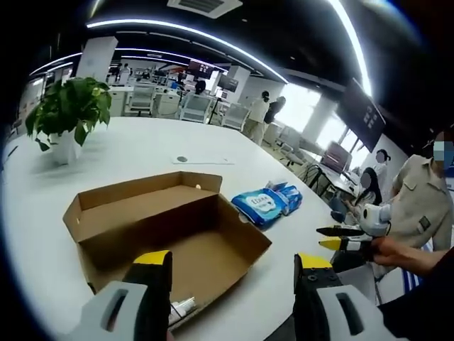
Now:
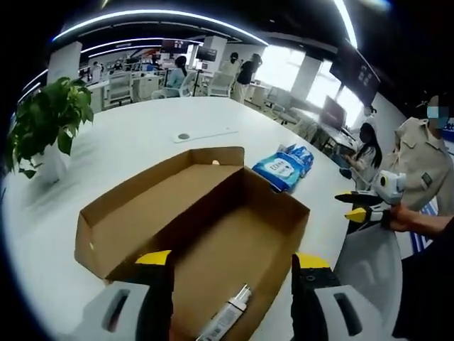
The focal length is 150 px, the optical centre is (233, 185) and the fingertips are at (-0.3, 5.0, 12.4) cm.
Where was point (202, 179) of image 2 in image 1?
[180, 196]
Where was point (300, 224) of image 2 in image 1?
[260, 254]
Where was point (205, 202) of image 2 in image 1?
[175, 215]
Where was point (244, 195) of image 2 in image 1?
[217, 220]
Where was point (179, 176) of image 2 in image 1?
[165, 191]
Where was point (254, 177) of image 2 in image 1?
[224, 203]
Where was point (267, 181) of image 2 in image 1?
[238, 210]
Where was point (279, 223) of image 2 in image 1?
[243, 250]
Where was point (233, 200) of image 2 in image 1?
[206, 222]
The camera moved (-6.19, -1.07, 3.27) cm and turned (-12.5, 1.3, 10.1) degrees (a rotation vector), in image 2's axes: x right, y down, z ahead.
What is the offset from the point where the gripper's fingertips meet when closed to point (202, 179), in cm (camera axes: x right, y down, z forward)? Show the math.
Match in image 1: (180, 196)
Lens distortion: too large to triangulate
Depth by eye ≈ 26.3 cm
Right of the camera = (x - centre x) × depth / focal length = (202 - 233) × 26.3 / 150 = -5.4 cm
Down from the camera = (y - centre y) × depth / focal length = (179 - 185) × 26.3 / 150 = -1.1 cm
From the fingertips = (right, down, depth) - fingertips = (-5.4, -1.1, 26.3) - (-0.3, 5.0, 12.4) = (-5.1, -6.1, 13.9) cm
Is that point where the fingertips would close? no
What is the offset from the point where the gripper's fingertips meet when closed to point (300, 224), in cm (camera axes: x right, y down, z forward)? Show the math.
Match in image 1: (260, 254)
Lens distortion: too large to triangulate
Depth by eye ≈ 24.7 cm
Right of the camera ≈ 12.2 cm
Down from the camera ≈ 7.2 cm
From the fingertips = (right, down, depth) - fingertips = (12.2, 7.2, 24.7) - (-0.3, 5.0, 12.4) = (12.5, 2.2, 12.3) cm
Is that point where the fingertips would close? no
